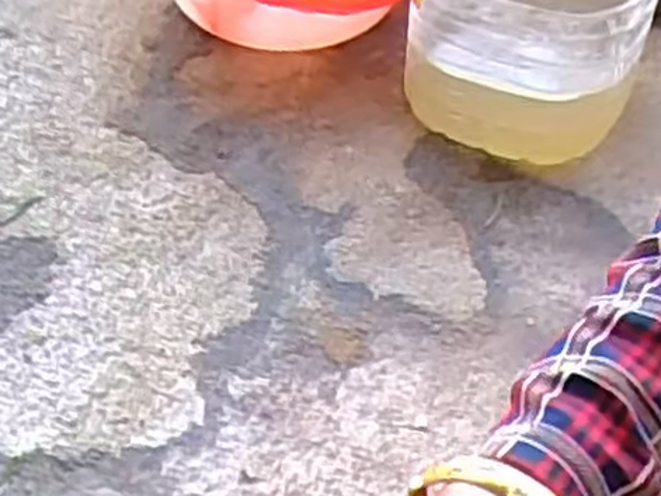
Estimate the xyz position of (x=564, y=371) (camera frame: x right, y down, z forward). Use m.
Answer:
(0.072, 0.038, 0.299)

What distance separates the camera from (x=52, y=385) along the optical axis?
0.87 m

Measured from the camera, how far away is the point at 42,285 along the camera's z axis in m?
0.94

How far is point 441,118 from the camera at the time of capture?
42.23 inches

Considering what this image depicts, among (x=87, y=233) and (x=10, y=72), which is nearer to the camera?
(x=87, y=233)

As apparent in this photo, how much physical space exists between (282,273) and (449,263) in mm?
166

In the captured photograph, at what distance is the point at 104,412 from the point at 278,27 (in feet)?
1.61

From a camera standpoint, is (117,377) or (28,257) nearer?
(117,377)

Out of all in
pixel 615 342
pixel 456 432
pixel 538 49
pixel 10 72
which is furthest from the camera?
pixel 10 72

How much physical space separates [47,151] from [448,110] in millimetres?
435

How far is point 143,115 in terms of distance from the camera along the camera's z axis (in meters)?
1.10

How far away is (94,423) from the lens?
84.6 cm

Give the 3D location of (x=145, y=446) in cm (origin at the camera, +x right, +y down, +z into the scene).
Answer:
(-15.6, 16.6, 83.0)

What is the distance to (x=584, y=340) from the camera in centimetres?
30.8

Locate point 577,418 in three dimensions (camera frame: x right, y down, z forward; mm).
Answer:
(72, 49, 283)

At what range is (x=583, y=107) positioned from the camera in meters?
1.09

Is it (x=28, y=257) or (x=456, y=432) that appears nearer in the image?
(x=456, y=432)

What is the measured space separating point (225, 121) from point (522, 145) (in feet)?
1.10

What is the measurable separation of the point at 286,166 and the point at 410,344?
25.5 centimetres

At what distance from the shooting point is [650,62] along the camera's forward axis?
1149mm

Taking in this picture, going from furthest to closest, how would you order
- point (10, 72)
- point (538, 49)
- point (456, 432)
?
point (10, 72) → point (538, 49) → point (456, 432)

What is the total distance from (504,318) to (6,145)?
1.840 ft

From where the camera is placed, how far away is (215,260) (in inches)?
38.21
